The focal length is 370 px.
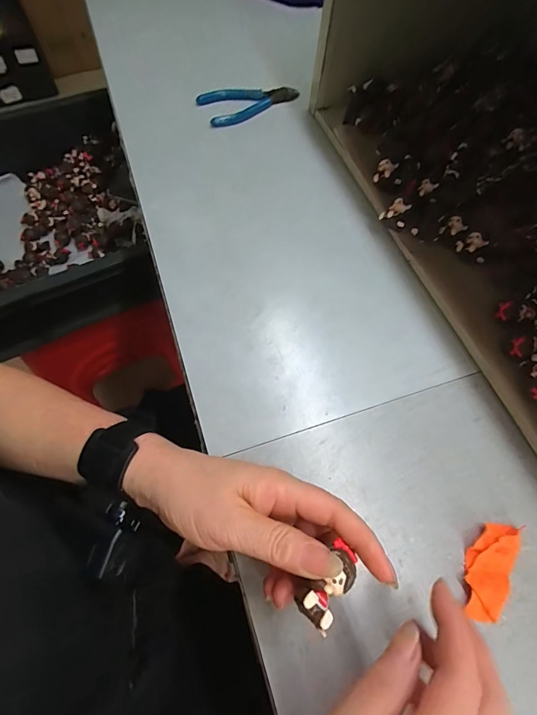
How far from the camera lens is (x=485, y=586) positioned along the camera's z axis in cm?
25.4

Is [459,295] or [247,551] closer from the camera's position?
[247,551]

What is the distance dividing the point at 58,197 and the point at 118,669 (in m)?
0.68

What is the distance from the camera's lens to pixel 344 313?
343 mm

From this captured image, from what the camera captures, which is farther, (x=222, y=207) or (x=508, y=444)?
(x=222, y=207)

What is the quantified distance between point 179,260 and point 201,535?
0.819ft

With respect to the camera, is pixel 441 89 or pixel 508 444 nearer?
pixel 508 444

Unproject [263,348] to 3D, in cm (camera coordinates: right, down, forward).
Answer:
(-0.4, -0.8, 32.4)

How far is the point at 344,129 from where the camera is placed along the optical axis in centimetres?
42.2

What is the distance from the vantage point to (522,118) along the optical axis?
16.02 inches

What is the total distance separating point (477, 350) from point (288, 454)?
0.20m

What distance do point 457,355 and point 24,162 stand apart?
74.7 centimetres

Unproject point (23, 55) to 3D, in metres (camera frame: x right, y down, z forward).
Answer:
(-0.848, -1.046, 1.274)

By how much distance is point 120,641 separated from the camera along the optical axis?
11.21 inches

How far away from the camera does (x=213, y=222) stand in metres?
0.38

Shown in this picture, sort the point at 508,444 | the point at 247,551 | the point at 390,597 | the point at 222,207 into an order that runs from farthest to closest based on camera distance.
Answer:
the point at 222,207
the point at 508,444
the point at 390,597
the point at 247,551

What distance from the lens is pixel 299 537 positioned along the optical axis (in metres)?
0.20

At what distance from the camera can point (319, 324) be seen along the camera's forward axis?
0.34 meters

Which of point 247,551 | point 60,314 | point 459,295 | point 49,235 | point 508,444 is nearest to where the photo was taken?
point 247,551

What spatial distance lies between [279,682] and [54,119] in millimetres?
784

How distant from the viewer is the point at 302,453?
0.29m

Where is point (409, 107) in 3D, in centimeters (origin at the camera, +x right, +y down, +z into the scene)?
(15.9, -28.1, 41.4)

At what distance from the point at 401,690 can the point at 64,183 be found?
30.67 inches
